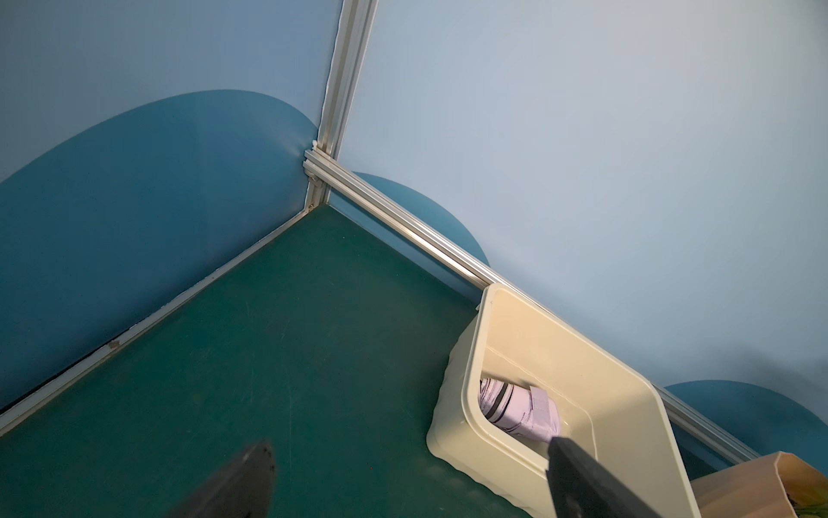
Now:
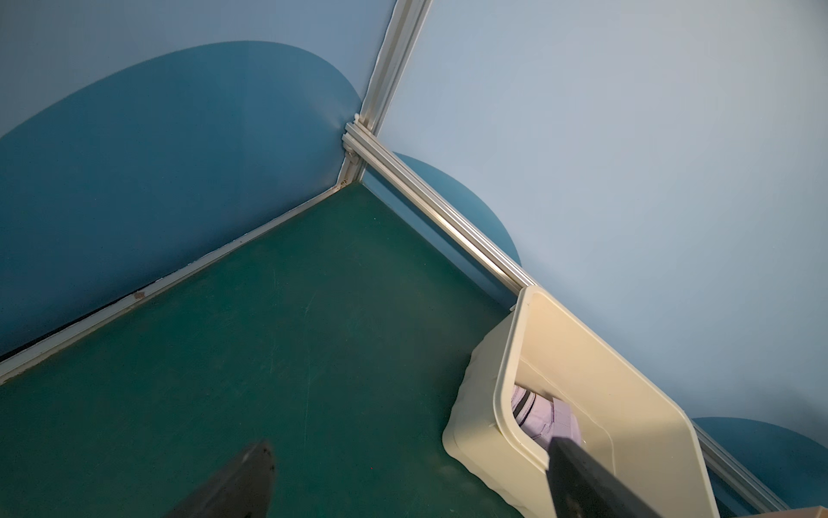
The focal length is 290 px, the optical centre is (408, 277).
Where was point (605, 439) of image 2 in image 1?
[584, 418]
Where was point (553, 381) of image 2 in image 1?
[528, 370]
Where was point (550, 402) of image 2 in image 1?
[527, 390]
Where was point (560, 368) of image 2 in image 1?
[533, 358]
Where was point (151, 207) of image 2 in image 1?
[116, 258]
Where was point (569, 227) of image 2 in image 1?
[526, 223]
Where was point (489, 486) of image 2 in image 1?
[475, 479]
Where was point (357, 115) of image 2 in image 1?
[315, 142]
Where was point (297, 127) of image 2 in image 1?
[256, 161]
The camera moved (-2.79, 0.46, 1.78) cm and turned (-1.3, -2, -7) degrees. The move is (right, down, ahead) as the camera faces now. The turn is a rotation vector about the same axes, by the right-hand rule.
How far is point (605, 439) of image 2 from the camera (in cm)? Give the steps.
In image 1: (584, 418)
Lens distortion: small, but non-square pixels can throw off triangulation
Depth by eye ≈ 42.1 cm
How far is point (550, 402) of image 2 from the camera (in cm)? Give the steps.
In image 1: (527, 390)
Lens distortion: small, but non-square pixels can throw off triangulation
Depth by eye ≈ 40.7 cm
